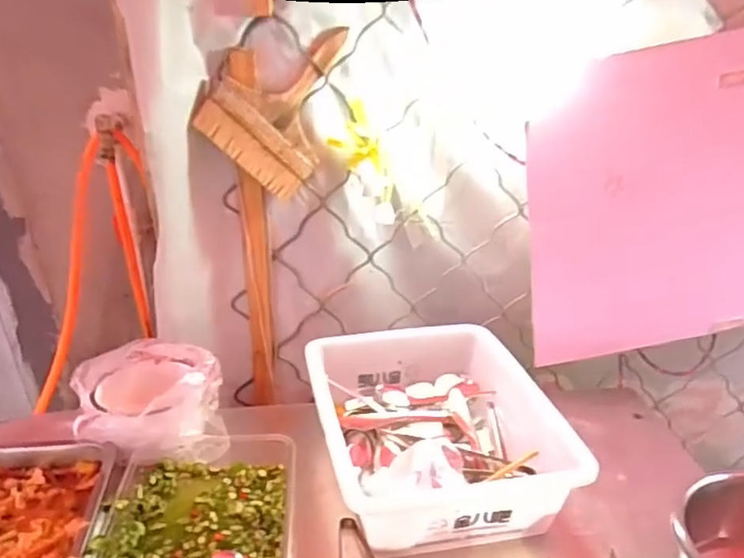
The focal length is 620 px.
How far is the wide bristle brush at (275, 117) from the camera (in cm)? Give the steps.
Edge pixels: (346, 27), (279, 198)
Physical size across the view ≈ 25.5 cm
Apparent size = √((346 - 279)² + (198 - 27)²) = 184 px
Depth = focal length × physical size / apparent size = 620 × 25.5 / 184 = 85.9 cm
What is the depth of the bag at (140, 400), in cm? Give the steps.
Edge pixels: (70, 382), (222, 382)
Physical size across the view ≈ 20.6 cm
Apparent size = 222 - 70 = 152 px
Depth = focal length × physical size / apparent size = 620 × 20.6 / 152 = 84.0 cm
